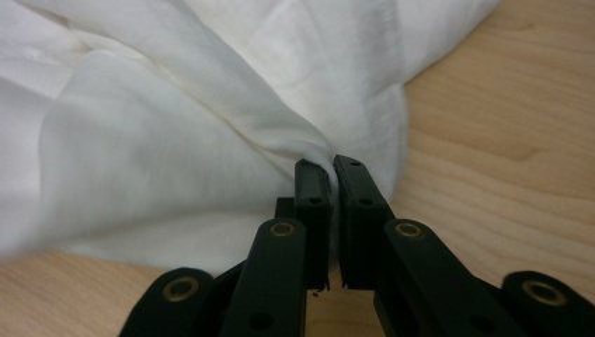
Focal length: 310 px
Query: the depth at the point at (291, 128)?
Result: 14.3 cm
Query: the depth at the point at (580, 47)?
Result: 19.3 cm
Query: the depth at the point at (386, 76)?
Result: 17.6 cm
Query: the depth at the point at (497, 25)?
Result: 20.1 cm
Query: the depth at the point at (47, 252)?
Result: 12.4 cm
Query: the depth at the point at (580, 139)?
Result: 16.4 cm
